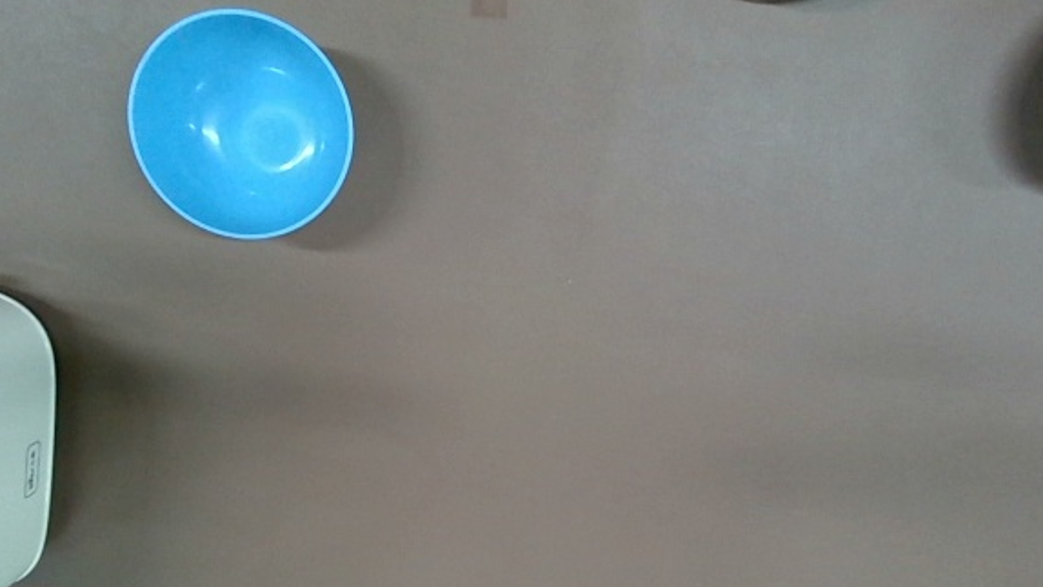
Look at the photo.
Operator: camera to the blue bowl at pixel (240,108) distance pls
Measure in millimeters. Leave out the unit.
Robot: 461
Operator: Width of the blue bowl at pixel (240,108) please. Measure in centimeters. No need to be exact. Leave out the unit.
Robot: 13
